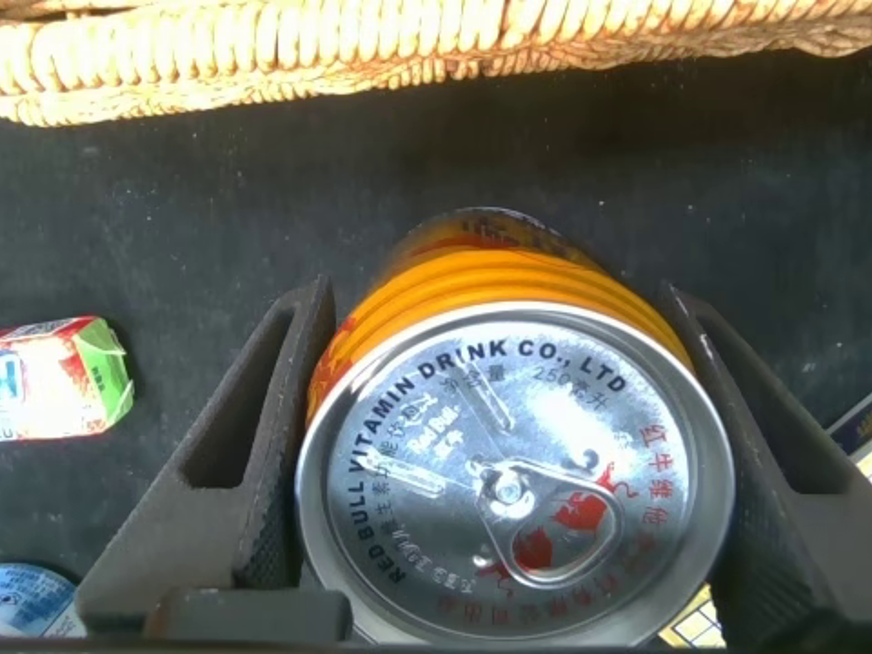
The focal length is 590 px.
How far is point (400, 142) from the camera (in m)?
0.14
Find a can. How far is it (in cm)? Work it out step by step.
Position in the image: (516, 464)
Edge pixels: (309, 427), (722, 427)
Size in pixels = 722 - 309 = 413 px
Real size ≈ 6.0 cm
Distance = focal length · real size / size in pixels = 590 · 6.0 / 413 = 8.6 cm
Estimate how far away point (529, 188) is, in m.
0.15
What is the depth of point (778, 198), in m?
0.15
